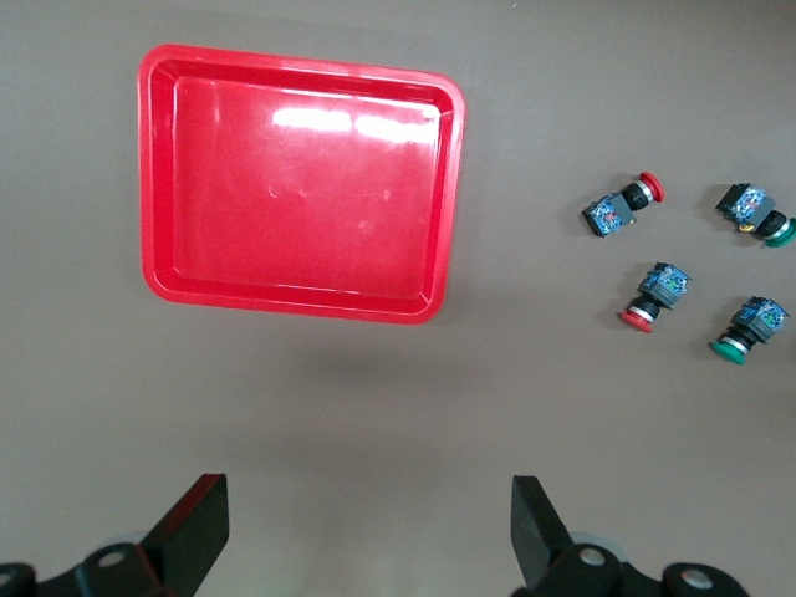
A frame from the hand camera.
A straight line from the red buttons at pixel (x=624, y=208) to the red tray at pixel (x=297, y=179) would be 36 centimetres long.
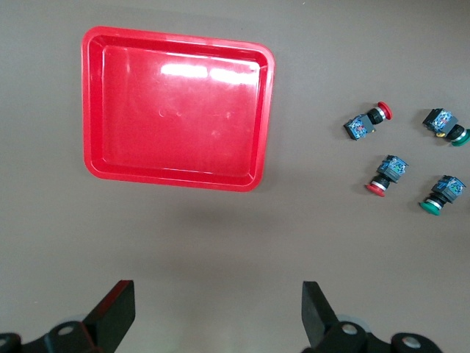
A straight line from the red buttons at pixel (x=368, y=122) to the red tray at pixel (x=175, y=107) would be 35 centimetres long.
